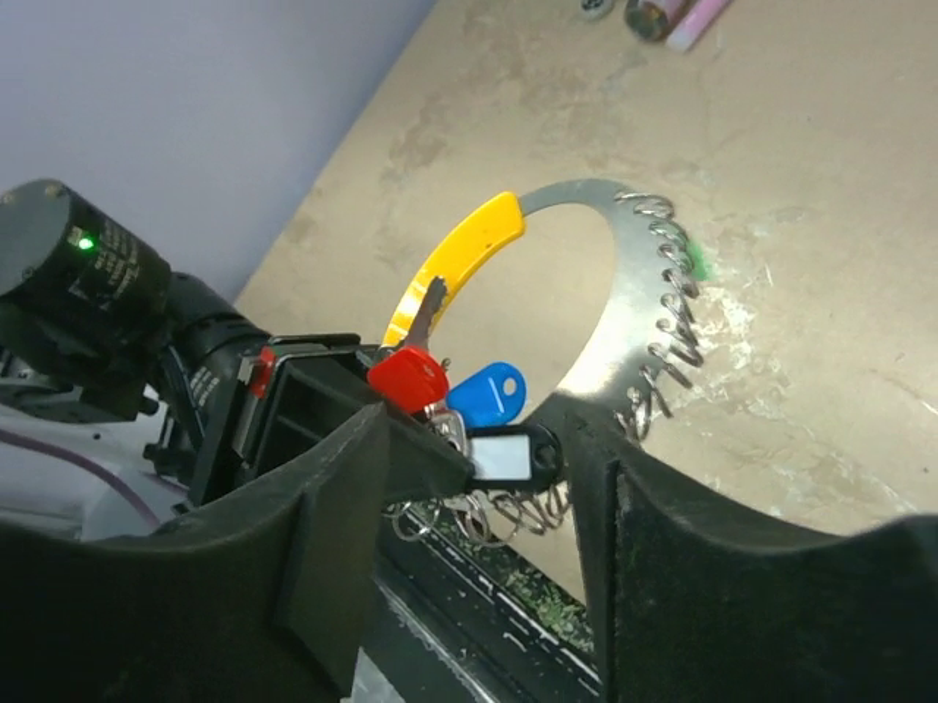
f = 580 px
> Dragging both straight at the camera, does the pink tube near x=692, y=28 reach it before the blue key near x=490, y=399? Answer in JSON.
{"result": "no"}
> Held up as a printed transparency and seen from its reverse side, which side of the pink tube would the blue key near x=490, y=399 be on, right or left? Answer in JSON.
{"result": "right"}
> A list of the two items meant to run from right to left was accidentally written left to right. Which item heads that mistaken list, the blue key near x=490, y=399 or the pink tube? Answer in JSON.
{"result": "the blue key"}
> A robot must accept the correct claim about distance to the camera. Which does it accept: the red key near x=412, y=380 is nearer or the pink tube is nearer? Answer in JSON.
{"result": "the red key is nearer"}
